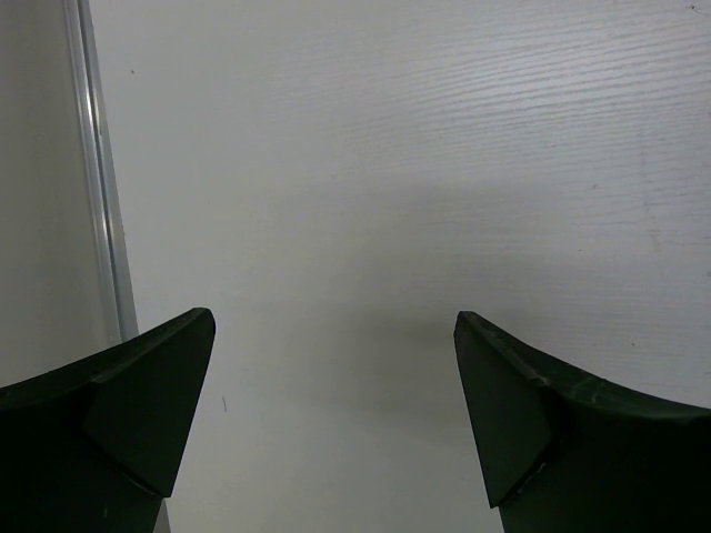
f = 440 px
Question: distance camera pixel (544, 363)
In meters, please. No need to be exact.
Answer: Roughly 0.10 meters from the viewpoint.

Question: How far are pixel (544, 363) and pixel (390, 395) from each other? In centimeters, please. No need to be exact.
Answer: Approximately 22 centimeters.

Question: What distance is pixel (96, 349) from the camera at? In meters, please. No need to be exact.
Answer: About 0.44 meters.

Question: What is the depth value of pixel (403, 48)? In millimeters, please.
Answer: It's roughly 257 millimeters from the lens.

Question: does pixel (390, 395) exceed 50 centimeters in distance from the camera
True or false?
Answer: false

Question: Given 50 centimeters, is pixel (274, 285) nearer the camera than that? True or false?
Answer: true

